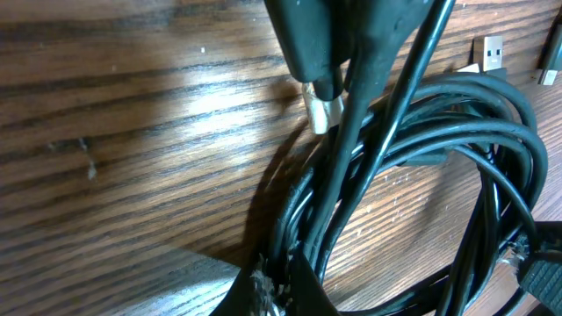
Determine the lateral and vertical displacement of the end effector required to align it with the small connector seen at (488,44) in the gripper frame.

right by 8.4 cm, then up by 6.4 cm

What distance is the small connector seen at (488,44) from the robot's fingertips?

11.7 cm

